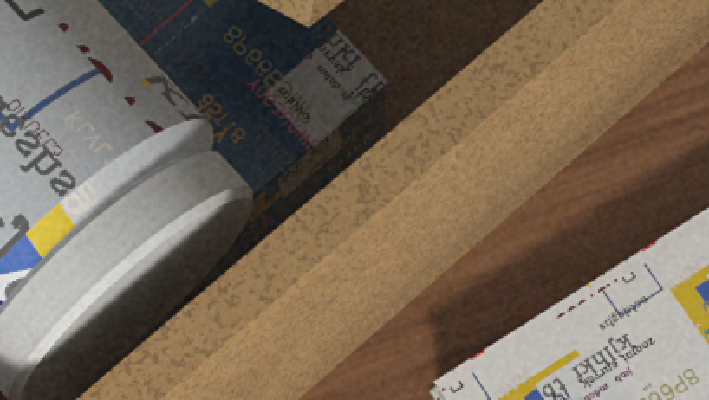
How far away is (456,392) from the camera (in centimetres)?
57.9

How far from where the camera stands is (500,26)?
0.624 metres

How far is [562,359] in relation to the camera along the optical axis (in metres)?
0.583

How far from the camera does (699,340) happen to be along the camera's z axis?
23.10 inches

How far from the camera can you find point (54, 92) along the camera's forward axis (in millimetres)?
431

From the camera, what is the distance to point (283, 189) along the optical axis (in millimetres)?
549

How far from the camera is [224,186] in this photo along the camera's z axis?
1.454 ft

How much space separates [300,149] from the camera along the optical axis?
533 millimetres
